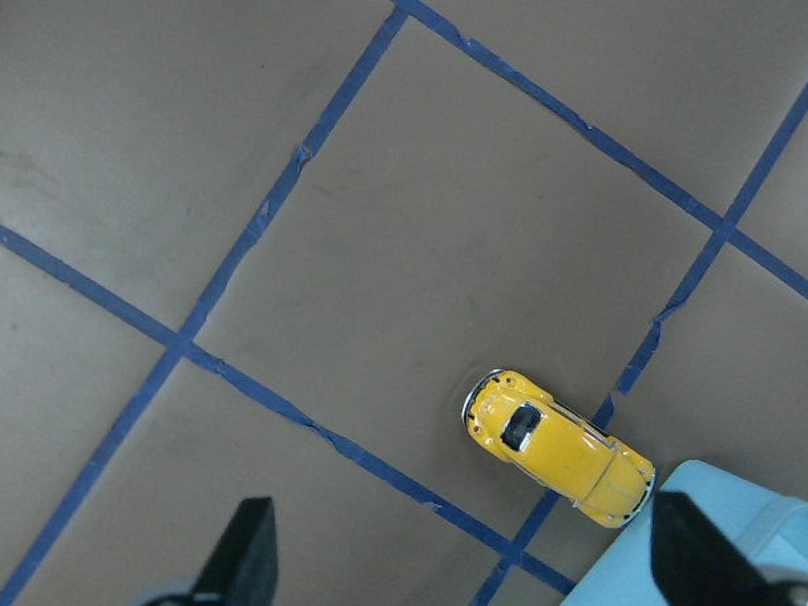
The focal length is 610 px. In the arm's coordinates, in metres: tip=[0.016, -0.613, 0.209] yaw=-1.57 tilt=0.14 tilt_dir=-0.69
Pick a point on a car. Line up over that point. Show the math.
Car: pixel (514, 419)
Spot straight below the gripper: (405, 388)
Error right in the image ≈ 0.060 m
Error up in the image ≈ -0.015 m
Image right, in the arm's axes = (cos(yaw), sin(yaw)) = (cos(-1.57), sin(-1.57)) = (0.001, -1.000)
Image up, in the arm's axes = (-sin(yaw), cos(yaw)) = (1.000, 0.001)
Move = error right * image right + error up * image up = 0.060 * (0.001, -1.000) + (-0.015) * (1.000, 0.001) = (-0.015, -0.060) m
Target = tip + move = (0.016, -0.613) + (-0.015, -0.060) = (0.001, -0.673) m
Distance to move = sqrt((-0.015)^2 + (-0.060)^2) = 0.062 m
Lined up before moving (within 0.02 m)? 0.062 >= 0.02, so no
